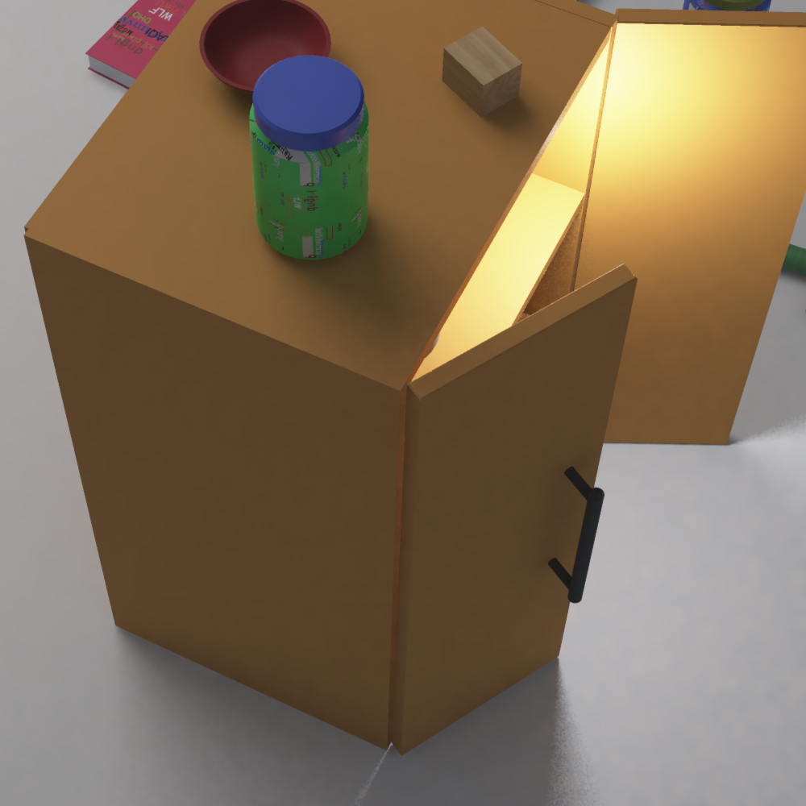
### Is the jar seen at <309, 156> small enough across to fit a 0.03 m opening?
No.

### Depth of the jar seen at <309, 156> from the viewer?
1.1 m.

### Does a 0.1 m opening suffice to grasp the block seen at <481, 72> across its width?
Yes.

